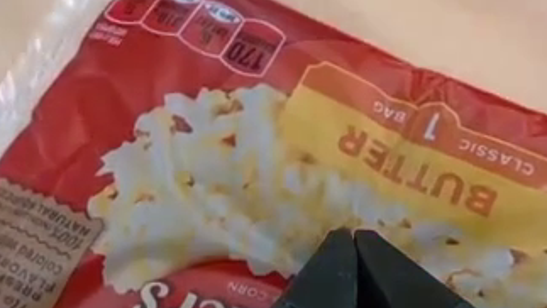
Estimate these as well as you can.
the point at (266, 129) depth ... 11.1cm
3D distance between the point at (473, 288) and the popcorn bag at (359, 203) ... 2.6cm
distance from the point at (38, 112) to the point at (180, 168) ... 3.5cm
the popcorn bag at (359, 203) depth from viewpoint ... 10.6cm
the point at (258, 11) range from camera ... 12.2cm
